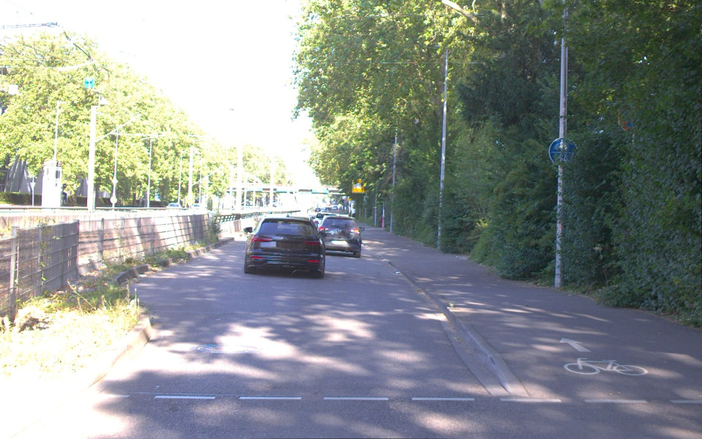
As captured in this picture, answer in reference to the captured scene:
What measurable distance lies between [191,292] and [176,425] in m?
13.5

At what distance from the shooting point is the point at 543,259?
28246 mm

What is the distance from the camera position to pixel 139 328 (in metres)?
13.9

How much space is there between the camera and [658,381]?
1119cm

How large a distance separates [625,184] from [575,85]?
11.5 feet

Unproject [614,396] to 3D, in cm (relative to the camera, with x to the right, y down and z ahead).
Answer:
(224, 152, 1056)

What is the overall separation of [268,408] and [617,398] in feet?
9.62

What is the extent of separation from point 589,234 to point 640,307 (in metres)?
5.09

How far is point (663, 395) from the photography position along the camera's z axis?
34.5ft

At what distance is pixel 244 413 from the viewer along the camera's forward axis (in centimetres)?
950

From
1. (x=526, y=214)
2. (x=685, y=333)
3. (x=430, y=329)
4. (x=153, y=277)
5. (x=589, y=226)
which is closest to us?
(x=685, y=333)

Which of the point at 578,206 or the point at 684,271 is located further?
the point at 578,206

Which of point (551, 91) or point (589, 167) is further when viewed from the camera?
point (551, 91)

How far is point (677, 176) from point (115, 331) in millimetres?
8351

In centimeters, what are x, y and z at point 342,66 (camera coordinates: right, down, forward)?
(-32, -751, 6347)

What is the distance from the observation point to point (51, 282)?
17.3 m

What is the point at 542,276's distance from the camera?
2981 centimetres

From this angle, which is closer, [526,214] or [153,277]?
[153,277]

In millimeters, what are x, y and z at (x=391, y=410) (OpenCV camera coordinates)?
(334, 1511, 9776)

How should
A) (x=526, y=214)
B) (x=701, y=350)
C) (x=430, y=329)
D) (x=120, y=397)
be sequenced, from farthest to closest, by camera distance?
1. (x=526, y=214)
2. (x=430, y=329)
3. (x=701, y=350)
4. (x=120, y=397)

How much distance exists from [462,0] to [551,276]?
68.9 ft

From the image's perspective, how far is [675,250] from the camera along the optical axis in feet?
59.3

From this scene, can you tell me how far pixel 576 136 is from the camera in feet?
97.5
